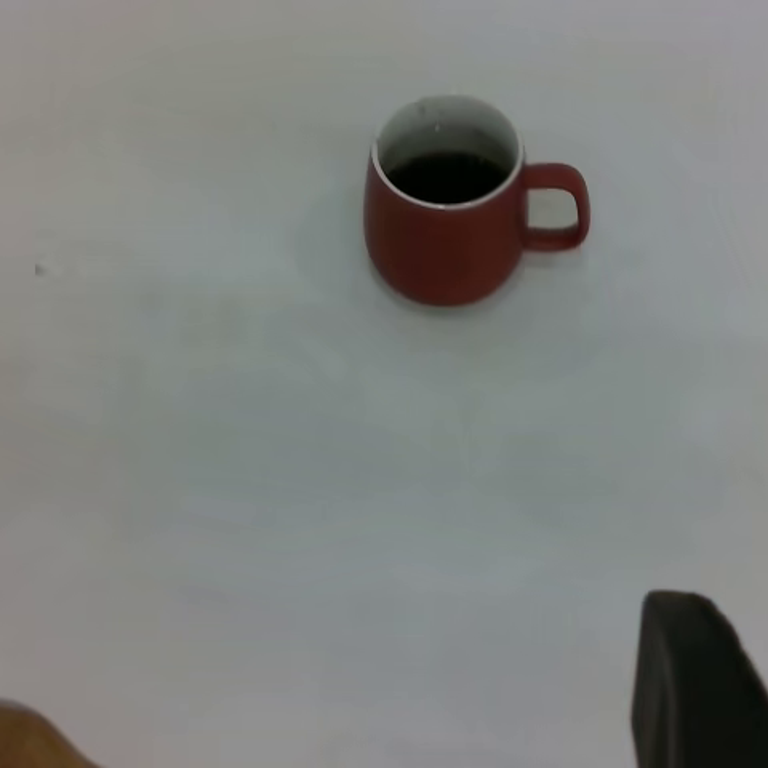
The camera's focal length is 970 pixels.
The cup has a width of 10 cm.
